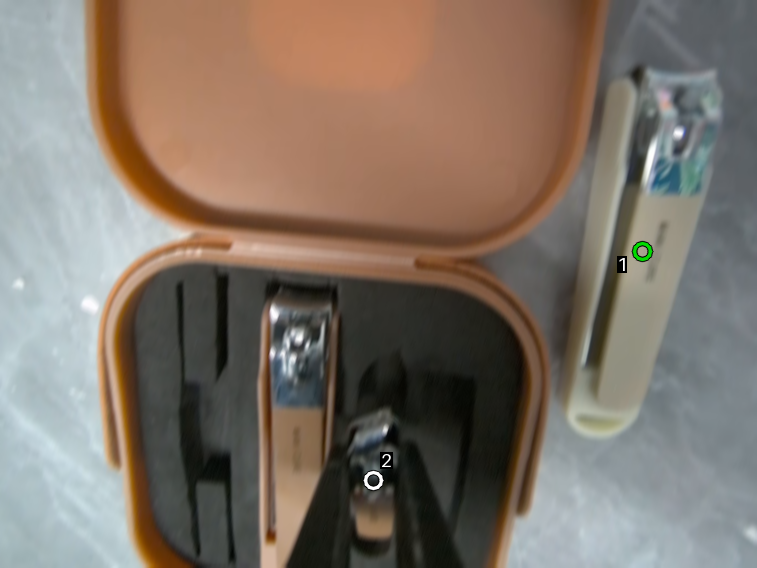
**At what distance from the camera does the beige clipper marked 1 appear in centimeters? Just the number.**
8.6

